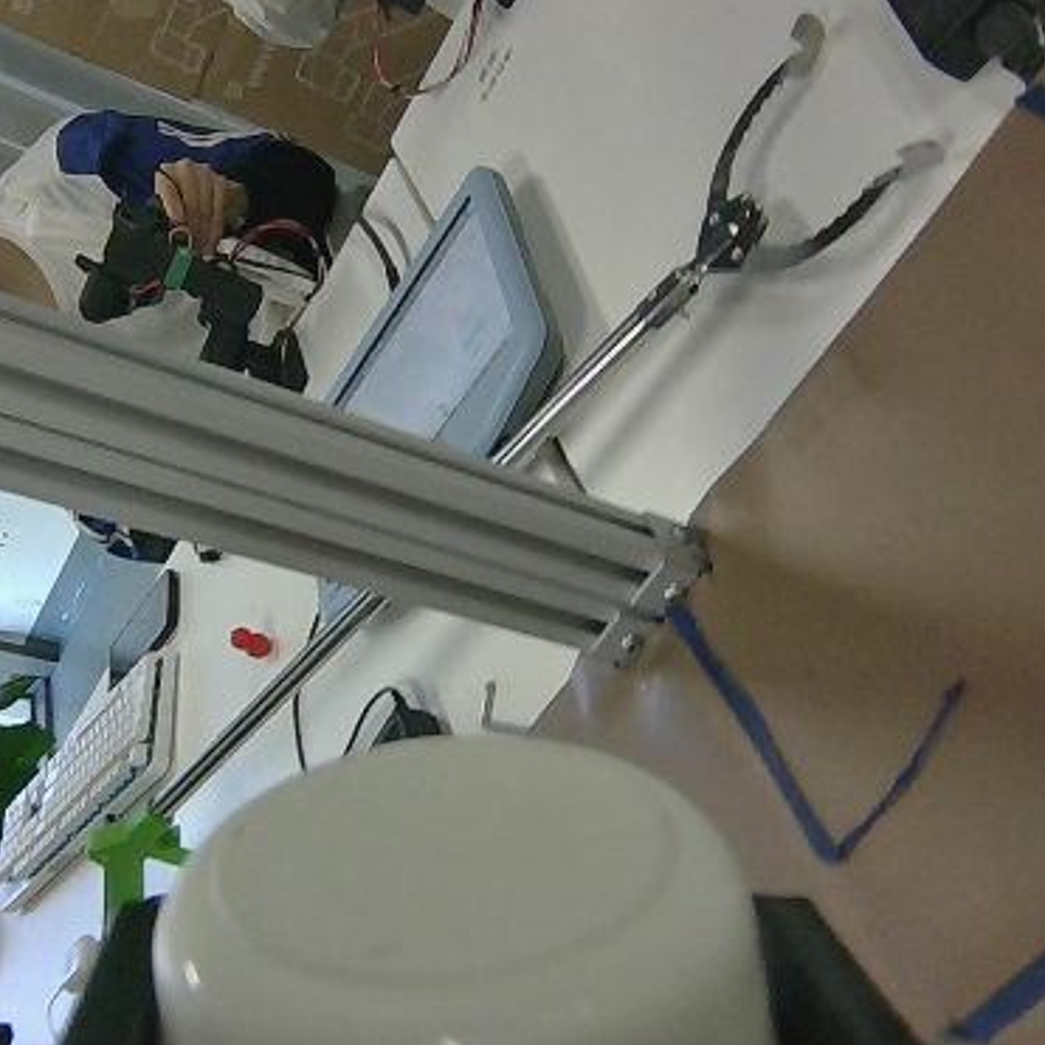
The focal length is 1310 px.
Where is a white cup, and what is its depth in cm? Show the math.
Location: (449, 950)
Endpoints: (156, 950), (756, 950)
Size in the image = 756 − 156 = 600 px
Real size ≈ 5.4 cm
Distance = focal length × real size ÷ size in the image = 1310 × 5.4 ÷ 600 = 11.8 cm
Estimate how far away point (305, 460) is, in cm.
48.0
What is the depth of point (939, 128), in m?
0.620
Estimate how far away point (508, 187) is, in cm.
97.3
